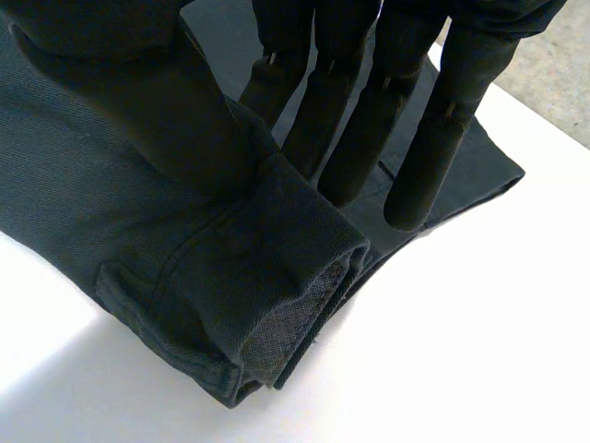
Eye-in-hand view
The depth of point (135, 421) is 12 cm.
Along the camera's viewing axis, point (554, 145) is 48 cm out.
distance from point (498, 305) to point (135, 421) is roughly 20 cm
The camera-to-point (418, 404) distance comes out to 16 cm.
